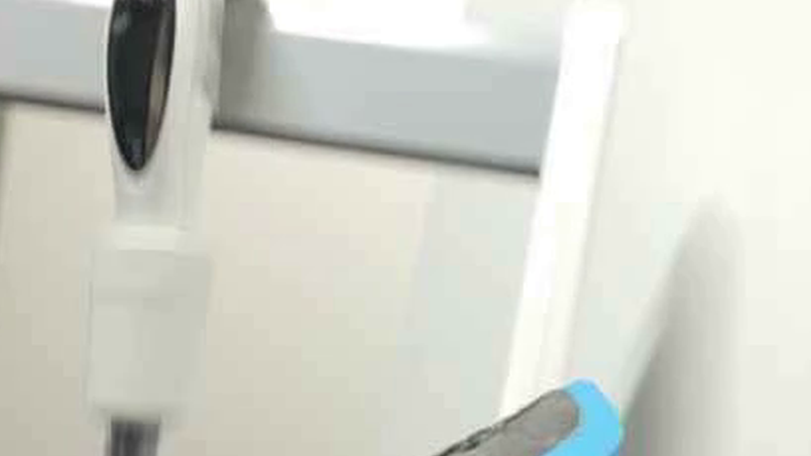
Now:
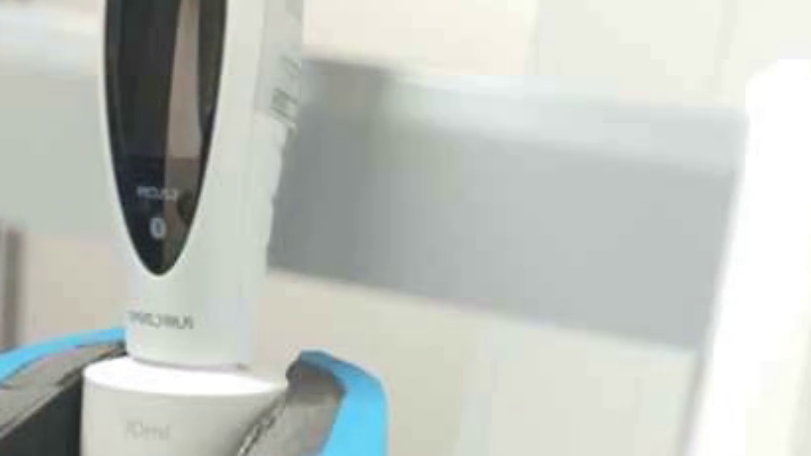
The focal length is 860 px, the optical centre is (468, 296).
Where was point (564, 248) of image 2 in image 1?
[456, 106]
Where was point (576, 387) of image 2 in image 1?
[482, 315]
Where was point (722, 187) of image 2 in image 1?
[547, 68]
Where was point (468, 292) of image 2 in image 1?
[398, 135]
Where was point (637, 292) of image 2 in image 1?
[500, 130]
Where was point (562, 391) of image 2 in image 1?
[472, 322]
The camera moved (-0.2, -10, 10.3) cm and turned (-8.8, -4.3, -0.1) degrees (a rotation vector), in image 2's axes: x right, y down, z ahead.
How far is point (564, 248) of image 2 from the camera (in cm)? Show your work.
Match in image 1: (456, 106)
Lens distortion: small
Without the rotation = (456, 106) rotated by (8.8, 4.3, 0.1) degrees = (522, -39)
Parallax in y = -39 - 248 = -287 px
Pixels from centre = -39 - 296 = -335 px
Depth = (focal length * move down - pixels from centre * move ahead) / parallax = (860 * (-10) - (-335) * 10.3) / (-287) = (-8600 - (-3450.5)) / (-287) = -5149.5 / (-287) = 17.9 cm
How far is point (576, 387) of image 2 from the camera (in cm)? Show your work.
Match in image 1: (482, 315)
Lens distortion: small
Without the rotation = (482, 315) rotated by (8.8, 4.3, 0.1) degrees = (547, 182)
Parallax in y = 182 - 387 = -205 px
Pixels from centre = 182 - 296 = -114 px
Depth = (focal length * move down - pixels from centre * move ahead) / parallax = (860 * (-10) - (-114) * 10.3) / (-205) = (-8600 - (-1174.2)) / (-205) = -7425.8 / (-205) = 36.2 cm
